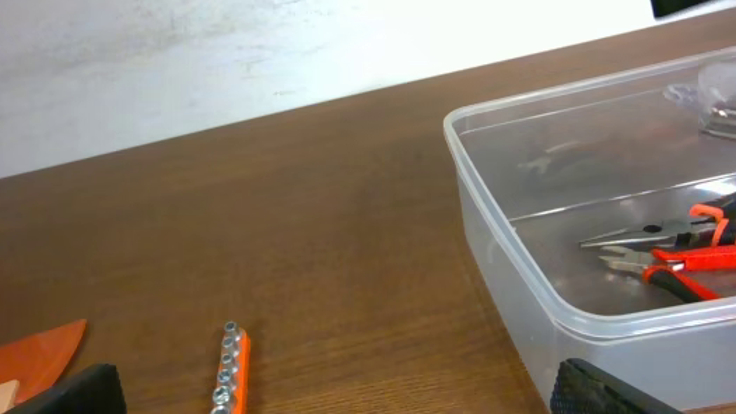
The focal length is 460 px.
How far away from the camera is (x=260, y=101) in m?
0.595

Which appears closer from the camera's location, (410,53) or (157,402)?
(157,402)

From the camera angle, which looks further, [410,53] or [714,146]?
[410,53]

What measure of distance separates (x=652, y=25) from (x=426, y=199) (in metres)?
0.445

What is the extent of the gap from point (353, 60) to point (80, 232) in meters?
0.375

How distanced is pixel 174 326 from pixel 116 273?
0.106 m

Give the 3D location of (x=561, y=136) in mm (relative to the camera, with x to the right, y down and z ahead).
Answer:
(132, -48, 319)

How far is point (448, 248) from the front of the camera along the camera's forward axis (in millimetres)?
347

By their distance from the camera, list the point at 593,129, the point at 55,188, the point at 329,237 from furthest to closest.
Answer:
the point at 55,188, the point at 329,237, the point at 593,129

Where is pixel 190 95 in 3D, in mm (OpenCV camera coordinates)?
(-228, -143, 577)

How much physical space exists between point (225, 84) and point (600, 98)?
17.24 inches

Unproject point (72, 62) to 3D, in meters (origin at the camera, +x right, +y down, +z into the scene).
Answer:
(-0.361, -0.177, 0.536)

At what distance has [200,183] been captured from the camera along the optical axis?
490mm

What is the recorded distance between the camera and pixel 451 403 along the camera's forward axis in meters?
0.248

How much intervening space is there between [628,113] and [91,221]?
1.641ft

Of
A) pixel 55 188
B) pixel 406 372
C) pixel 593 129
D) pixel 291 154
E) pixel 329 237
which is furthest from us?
pixel 55 188

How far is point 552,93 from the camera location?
0.302 m

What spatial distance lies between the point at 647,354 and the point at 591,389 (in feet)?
0.387

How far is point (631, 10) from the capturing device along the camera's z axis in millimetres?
600

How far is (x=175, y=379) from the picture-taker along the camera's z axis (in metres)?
0.289

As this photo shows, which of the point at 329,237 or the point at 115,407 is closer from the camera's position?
the point at 115,407

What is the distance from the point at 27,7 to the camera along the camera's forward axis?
1.641 ft

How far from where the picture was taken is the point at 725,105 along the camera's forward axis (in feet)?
1.058
